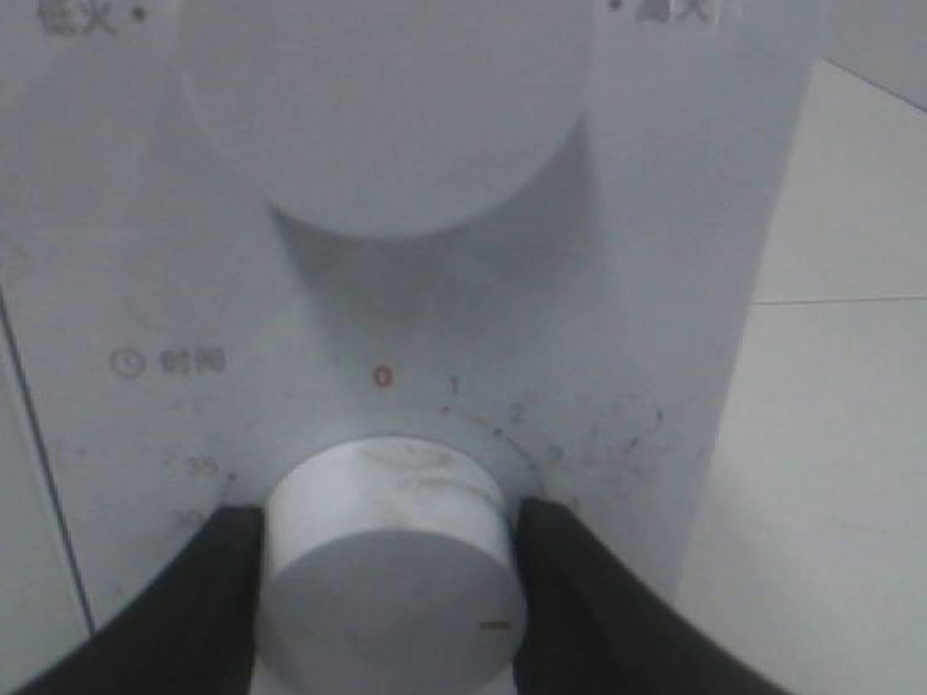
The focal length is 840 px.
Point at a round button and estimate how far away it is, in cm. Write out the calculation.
Pixel: (387, 102)
Endpoints: (190, 104), (582, 104)
Size in pixels = 582 - 190 = 392 px
Real size ≈ 3.5 cm
Depth = focal length * real size / size in pixels = 840 * 3.5 / 392 = 7.5 cm
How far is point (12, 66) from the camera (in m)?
0.089
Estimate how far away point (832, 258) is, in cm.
44.2
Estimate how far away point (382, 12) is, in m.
0.072
